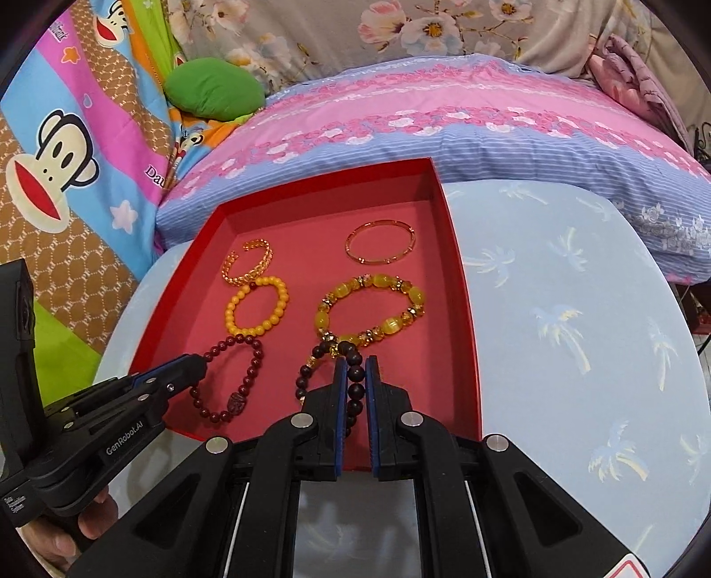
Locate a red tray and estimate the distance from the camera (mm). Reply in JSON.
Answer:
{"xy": [467, 311], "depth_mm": 120}

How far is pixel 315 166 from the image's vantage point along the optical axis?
0.313 meters

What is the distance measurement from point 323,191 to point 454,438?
24.9 cm

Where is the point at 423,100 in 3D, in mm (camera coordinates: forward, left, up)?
(398, -122, 363)

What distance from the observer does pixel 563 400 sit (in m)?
0.120

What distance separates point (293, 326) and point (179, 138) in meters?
0.650

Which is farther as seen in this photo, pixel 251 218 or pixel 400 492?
pixel 251 218

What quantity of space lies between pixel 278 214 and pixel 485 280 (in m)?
0.221

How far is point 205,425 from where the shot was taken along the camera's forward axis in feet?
0.551

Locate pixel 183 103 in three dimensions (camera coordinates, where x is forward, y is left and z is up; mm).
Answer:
(517, 494, 558)

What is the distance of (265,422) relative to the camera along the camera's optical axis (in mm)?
162

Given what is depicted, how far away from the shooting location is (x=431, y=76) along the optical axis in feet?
1.808

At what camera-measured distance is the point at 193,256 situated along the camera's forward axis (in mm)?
241

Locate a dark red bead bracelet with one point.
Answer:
(253, 374)

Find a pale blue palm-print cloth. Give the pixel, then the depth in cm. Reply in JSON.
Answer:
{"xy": [578, 311], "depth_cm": 14.7}

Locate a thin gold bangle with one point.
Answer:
(356,254)

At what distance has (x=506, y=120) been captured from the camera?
0.951ft

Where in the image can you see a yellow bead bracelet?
(236, 320)

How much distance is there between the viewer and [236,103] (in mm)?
614

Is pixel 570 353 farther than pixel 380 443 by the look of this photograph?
Yes

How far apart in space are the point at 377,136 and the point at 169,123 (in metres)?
0.550

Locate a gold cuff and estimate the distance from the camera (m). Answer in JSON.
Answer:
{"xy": [236, 271], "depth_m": 0.267}
